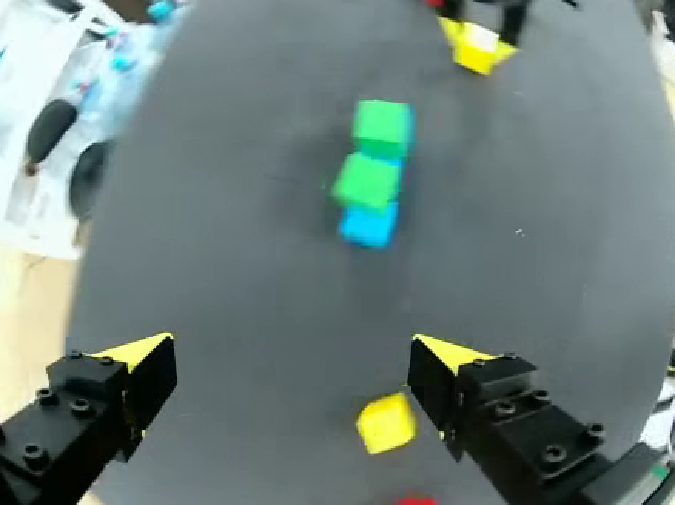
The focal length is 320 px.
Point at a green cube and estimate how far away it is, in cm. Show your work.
Location: (366, 182)
Opposite edges: (340, 175), (396, 191)
Apparent size = √((396 - 340)² + (191 - 175)²) = 58 px
Actual size ≈ 3.7 cm
Distance from the camera = focal length × actual size / apparent size = 320 × 3.7 / 58 = 20.4 cm
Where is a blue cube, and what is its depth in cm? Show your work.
Location: (366, 228)
Opposite edges: (339, 225), (393, 225)
Apparent size = 393 - 339 = 54 px
Actual size ≈ 3.9 cm
Distance from the camera = focal length × actual size / apparent size = 320 × 3.9 / 54 = 23.1 cm
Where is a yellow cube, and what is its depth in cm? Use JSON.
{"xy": [387, 425], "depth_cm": 18.3}
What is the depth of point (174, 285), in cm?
29.9
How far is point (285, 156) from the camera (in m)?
0.288
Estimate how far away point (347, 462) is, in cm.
21.0
